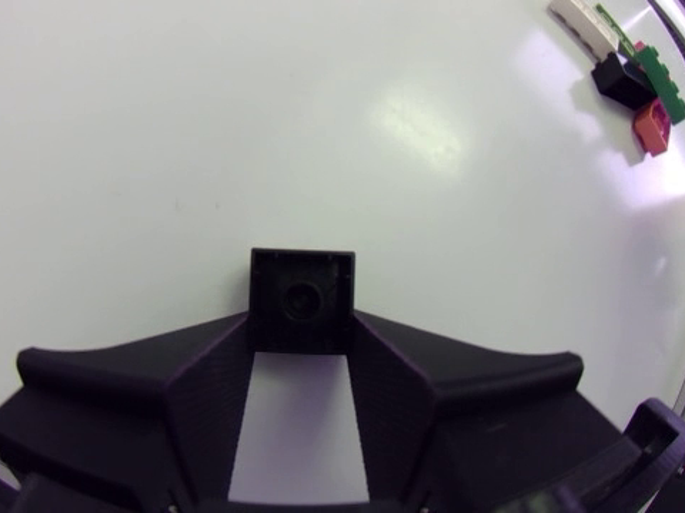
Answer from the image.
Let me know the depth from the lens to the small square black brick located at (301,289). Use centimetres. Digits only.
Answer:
10.2
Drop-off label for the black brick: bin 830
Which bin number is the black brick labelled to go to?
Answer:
The black brick is labelled to go to bin 830.
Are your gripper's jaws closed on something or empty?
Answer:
Closed on something
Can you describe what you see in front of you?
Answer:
My dark gripper fingers are at the bottom of the view, with a square black piece between their tips. Beneath is a shiny white surface that is mostly bare. A small cluster of toy bricks in white, green, black and red sits in the top right corner.
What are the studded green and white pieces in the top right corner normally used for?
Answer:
Building toy models
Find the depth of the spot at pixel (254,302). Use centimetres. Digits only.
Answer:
10.0
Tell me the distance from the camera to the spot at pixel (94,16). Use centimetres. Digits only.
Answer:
11.1
